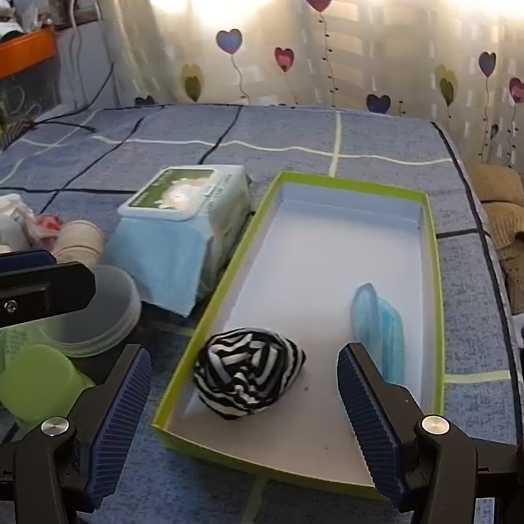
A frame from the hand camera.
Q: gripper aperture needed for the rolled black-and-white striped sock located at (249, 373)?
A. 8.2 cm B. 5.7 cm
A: B.
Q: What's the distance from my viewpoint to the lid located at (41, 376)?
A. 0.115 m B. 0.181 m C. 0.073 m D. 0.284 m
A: B.
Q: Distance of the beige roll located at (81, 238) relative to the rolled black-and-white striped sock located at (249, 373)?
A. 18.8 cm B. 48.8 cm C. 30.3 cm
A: A.
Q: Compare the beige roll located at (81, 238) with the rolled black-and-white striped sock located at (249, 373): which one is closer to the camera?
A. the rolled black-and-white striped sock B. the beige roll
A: A.
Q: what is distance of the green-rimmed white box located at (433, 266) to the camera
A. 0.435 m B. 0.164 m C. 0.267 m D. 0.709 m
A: C.
